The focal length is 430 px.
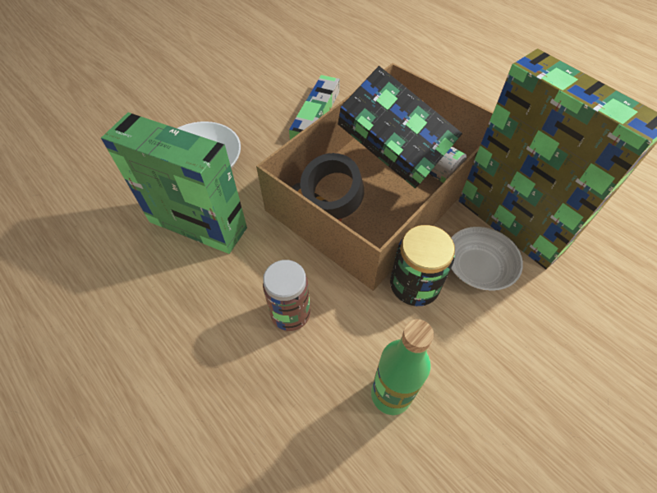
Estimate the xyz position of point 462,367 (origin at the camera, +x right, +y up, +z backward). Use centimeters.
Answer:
(20.3, -18.3, -65.3)

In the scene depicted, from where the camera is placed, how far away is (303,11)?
1.207m

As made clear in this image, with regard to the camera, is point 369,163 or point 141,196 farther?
point 369,163

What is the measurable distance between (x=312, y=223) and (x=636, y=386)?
1.786 ft

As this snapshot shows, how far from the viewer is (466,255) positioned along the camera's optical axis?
0.758 metres

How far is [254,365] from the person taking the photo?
2.151ft

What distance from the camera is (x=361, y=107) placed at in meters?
0.697

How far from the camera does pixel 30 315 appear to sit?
0.701m

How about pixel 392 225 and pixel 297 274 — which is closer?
pixel 297 274

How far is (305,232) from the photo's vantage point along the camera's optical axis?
75.8 centimetres

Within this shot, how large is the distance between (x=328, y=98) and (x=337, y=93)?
0.068 meters

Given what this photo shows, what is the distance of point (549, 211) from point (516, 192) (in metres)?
0.059

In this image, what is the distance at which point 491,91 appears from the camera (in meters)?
1.014

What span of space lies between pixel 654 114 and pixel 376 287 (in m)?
0.440

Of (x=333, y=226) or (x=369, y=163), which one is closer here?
(x=333, y=226)

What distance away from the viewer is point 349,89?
3.344ft

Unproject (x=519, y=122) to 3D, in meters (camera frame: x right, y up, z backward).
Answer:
(0.277, 0.181, -0.627)
